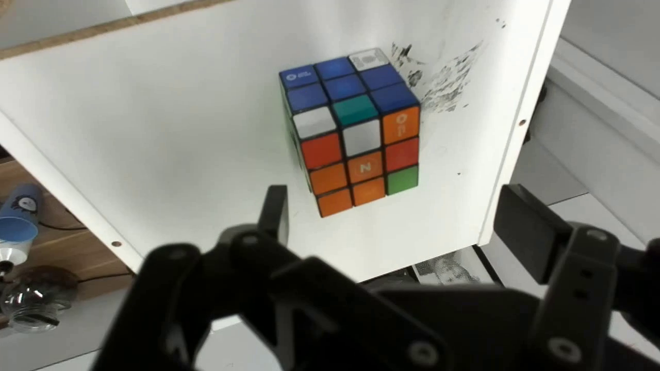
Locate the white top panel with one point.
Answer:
(196, 138)

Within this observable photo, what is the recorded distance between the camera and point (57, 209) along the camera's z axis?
1.03 meters

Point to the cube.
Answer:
(355,136)

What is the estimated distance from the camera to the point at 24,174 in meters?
0.94
